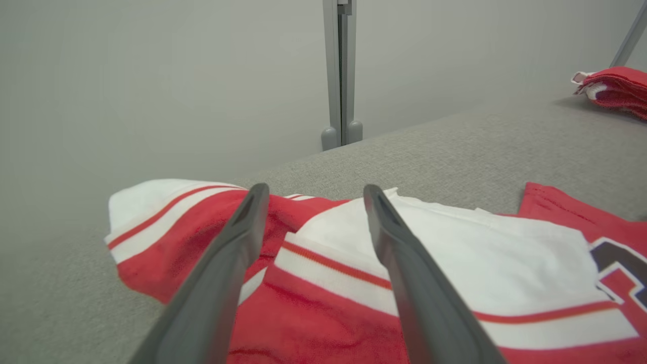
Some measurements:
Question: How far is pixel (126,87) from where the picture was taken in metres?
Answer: 0.400

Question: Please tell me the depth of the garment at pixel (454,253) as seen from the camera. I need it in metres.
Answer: 0.142

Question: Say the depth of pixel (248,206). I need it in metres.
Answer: 0.090

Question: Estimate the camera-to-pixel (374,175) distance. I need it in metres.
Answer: 0.247

